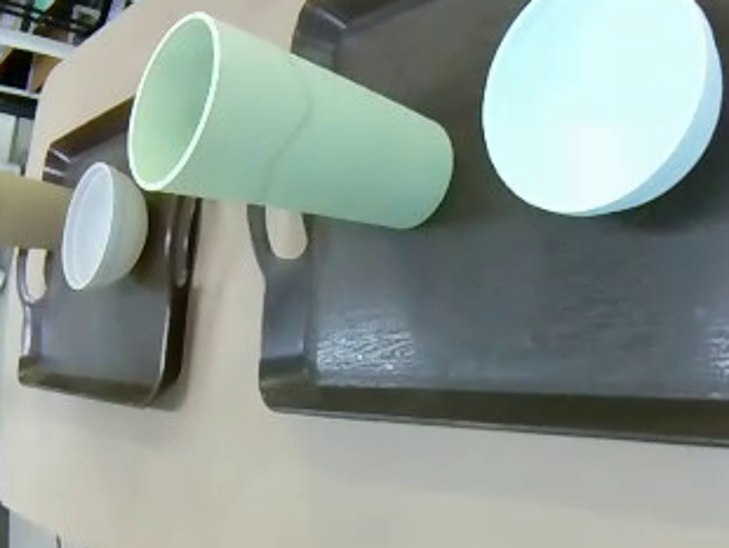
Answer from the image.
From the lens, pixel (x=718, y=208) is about thirty-five centimetres away.
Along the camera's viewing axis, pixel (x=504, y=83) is thirty-nine centimetres out.
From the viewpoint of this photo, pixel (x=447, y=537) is forty-five centimetres away.
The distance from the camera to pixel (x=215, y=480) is sixty-three centimetres.
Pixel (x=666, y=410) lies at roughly thirty-five centimetres from the camera.
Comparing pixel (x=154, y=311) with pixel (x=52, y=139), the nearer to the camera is pixel (x=154, y=311).
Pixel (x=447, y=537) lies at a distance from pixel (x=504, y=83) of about twenty-four centimetres.
